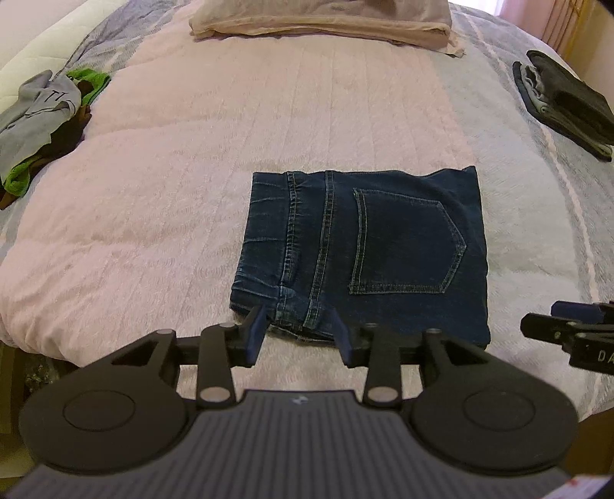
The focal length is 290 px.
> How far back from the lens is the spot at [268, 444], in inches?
2 in
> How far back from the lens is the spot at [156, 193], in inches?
17 in
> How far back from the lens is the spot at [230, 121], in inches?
19 in
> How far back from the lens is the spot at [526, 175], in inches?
17 in
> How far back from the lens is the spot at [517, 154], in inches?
18 in
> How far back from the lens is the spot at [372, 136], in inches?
18 in
